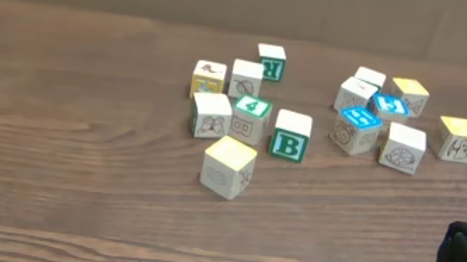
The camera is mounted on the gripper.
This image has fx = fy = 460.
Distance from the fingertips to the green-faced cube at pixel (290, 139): 301 mm.
